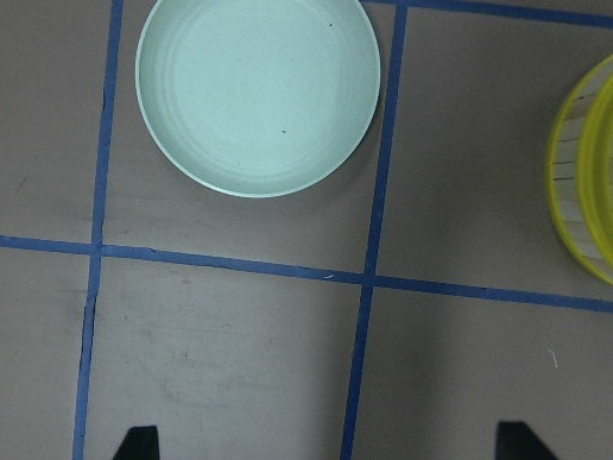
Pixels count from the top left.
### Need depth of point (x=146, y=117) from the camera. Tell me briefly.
Around 17.7 inches.

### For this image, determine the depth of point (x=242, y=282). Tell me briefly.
Maybe 19.1 inches.

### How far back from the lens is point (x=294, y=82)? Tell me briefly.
Roughly 18.6 inches from the viewpoint.

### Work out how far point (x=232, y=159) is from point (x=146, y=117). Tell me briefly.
~3.1 inches

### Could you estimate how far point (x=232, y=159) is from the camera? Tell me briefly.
Point (x=232, y=159) sits about 18.6 inches away.

